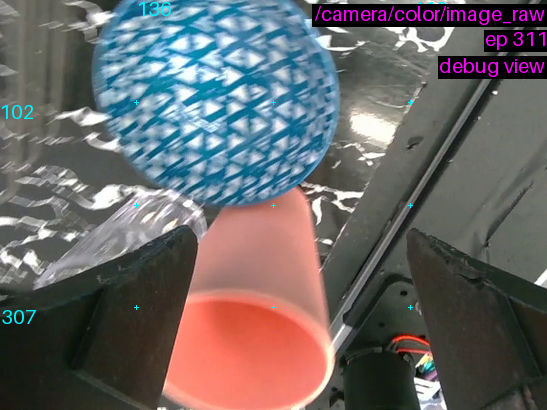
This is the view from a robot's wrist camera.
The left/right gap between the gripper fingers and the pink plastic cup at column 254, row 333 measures 2.9 centimetres left.
